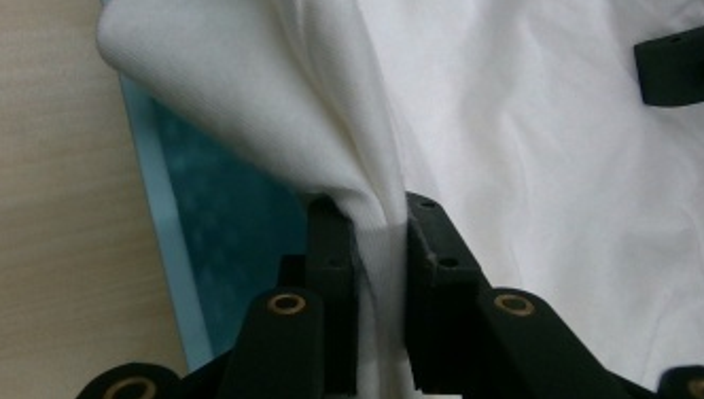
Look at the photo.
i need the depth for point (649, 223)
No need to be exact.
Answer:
approx. 8 inches
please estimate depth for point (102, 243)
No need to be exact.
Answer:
approx. 7 inches
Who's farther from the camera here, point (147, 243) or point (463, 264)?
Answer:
point (147, 243)
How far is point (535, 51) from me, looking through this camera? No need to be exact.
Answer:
approx. 7 inches
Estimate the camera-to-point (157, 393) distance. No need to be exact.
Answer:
approx. 2 inches
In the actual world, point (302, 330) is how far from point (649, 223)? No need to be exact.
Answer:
approx. 7 inches
